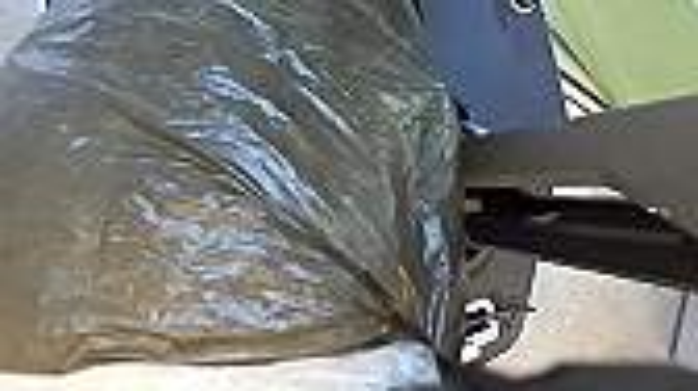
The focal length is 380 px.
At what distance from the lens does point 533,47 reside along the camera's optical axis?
57.5 cm

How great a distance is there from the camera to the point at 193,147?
0.418ft

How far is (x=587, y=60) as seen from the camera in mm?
1012

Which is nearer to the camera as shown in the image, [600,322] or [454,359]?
[454,359]

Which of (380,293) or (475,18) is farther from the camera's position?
(475,18)

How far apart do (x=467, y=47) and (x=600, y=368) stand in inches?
19.29

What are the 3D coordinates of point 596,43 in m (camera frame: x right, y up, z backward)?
(0.670, 0.412, -1.020)

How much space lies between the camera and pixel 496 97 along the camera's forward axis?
1.776 feet

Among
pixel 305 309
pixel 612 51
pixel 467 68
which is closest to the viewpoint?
pixel 305 309

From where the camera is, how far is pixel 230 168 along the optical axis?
125 mm

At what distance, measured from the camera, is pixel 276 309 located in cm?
11.5

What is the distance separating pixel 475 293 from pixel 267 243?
0.440 m

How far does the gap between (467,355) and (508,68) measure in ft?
1.337

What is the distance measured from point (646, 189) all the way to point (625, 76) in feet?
3.744

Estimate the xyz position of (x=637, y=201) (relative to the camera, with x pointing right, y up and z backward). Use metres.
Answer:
(0.118, -0.002, -0.154)

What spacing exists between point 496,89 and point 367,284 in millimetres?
504

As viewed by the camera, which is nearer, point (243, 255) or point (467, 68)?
point (243, 255)

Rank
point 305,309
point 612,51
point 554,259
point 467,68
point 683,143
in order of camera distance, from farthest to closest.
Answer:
point 612,51 > point 467,68 > point 554,259 > point 683,143 > point 305,309

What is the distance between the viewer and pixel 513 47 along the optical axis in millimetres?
559

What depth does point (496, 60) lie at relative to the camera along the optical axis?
1.791 feet

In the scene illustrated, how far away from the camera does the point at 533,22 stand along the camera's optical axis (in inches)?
22.64

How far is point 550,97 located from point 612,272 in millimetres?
482

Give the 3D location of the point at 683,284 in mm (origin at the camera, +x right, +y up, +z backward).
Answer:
(138, -37, -156)
